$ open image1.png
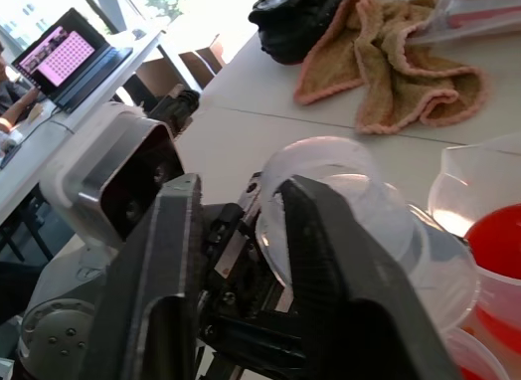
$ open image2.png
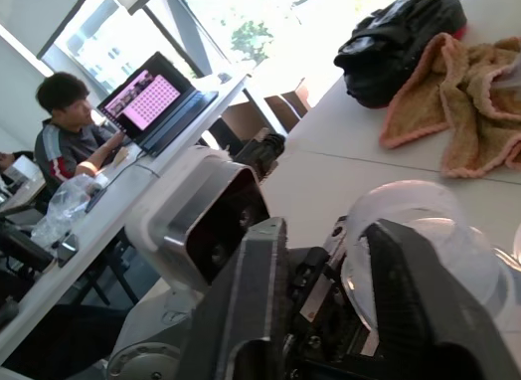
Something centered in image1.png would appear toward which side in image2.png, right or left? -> Right.
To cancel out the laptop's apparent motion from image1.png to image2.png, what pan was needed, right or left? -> Right.
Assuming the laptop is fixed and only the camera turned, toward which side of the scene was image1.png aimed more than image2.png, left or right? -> Right.
